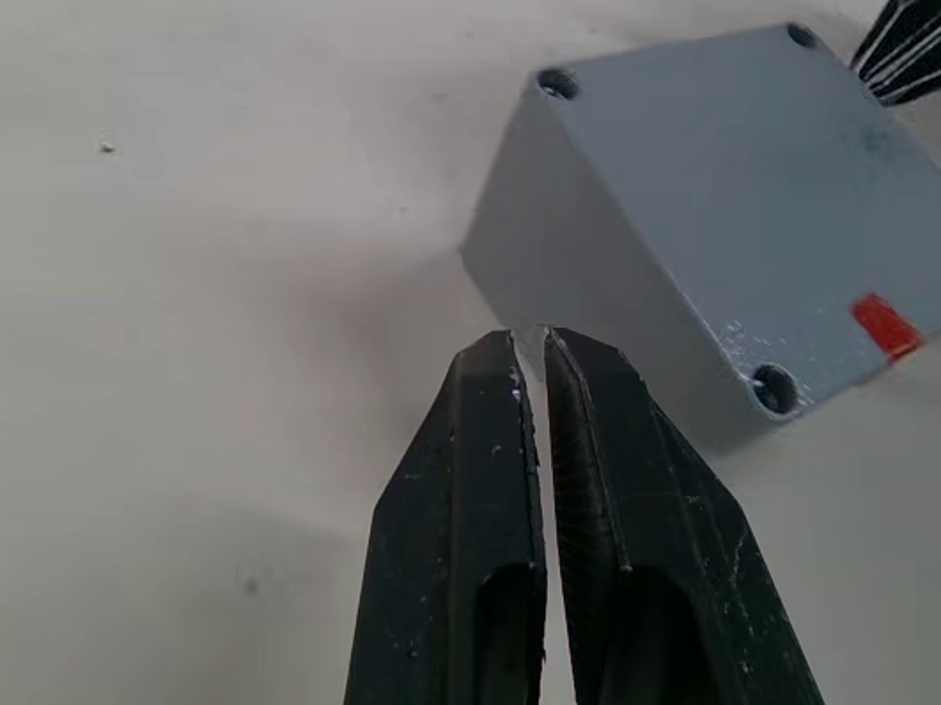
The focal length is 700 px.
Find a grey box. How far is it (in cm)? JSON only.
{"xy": [697, 204], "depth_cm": 12.0}
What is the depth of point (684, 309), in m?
0.111
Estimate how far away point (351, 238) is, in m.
0.155
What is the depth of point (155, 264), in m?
0.140
